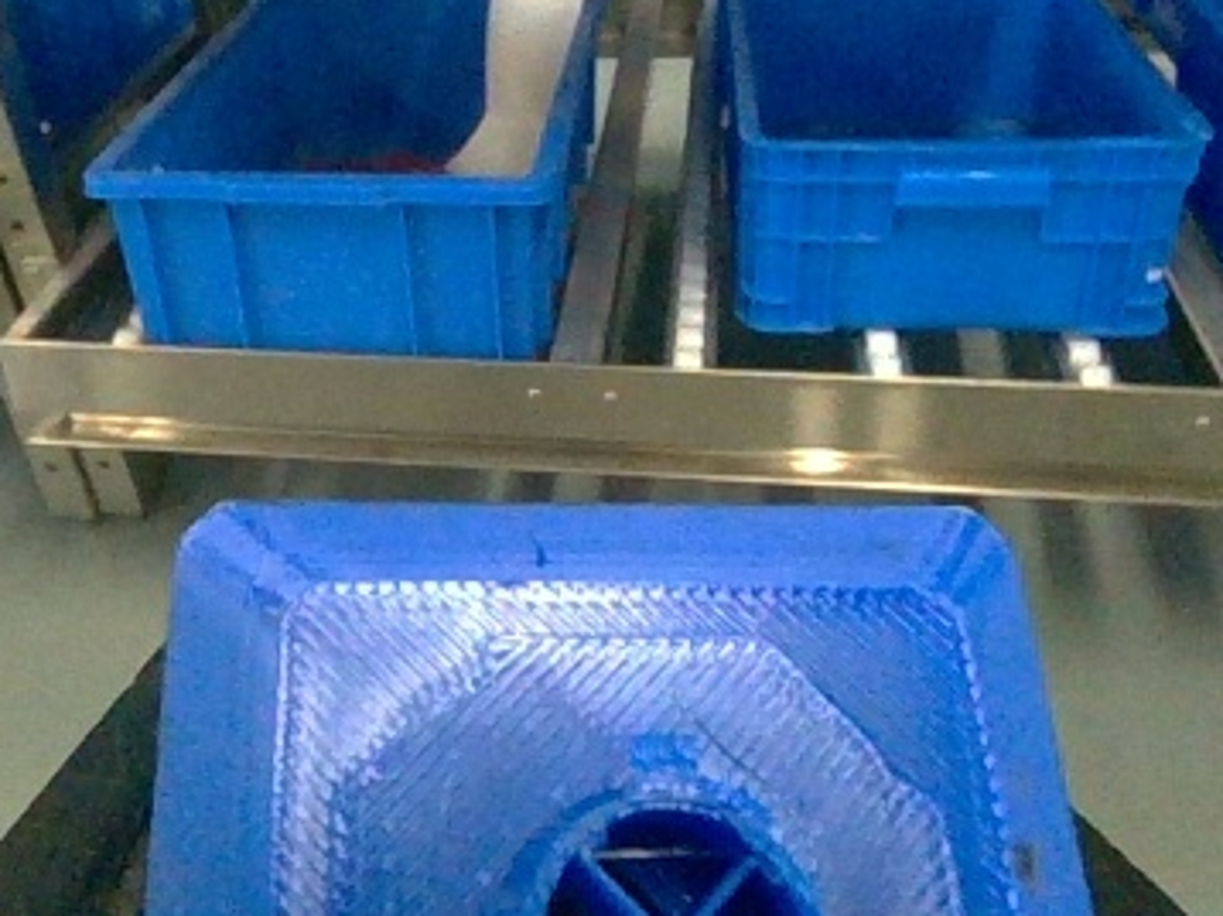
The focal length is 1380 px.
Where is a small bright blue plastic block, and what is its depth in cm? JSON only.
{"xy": [637, 818], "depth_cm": 6.4}
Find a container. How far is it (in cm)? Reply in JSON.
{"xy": [896, 213], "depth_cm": 103.0}
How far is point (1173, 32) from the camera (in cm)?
131.7
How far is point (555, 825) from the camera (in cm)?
6.4
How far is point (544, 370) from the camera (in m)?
1.05
